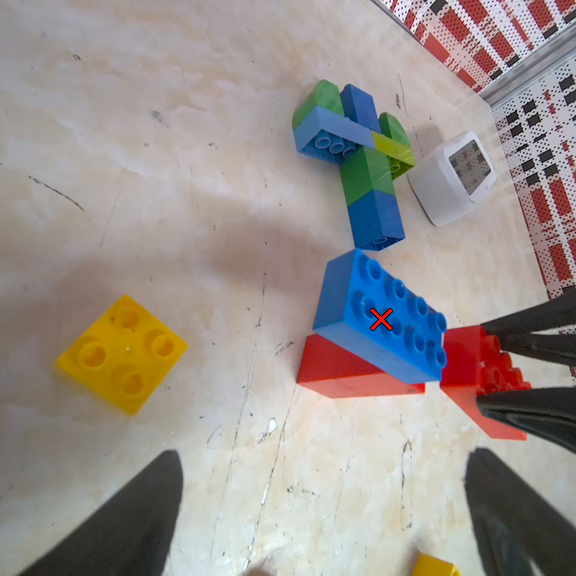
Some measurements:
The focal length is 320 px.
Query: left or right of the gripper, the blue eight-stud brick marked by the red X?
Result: Right
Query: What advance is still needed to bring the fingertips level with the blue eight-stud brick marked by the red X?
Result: 1.9in
